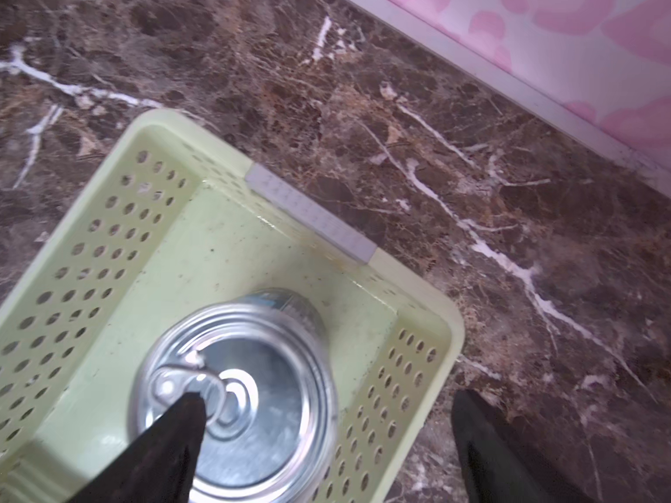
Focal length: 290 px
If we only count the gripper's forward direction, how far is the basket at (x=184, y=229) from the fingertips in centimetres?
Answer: 15.1 cm
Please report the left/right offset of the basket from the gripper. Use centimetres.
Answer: left: 11.4 cm
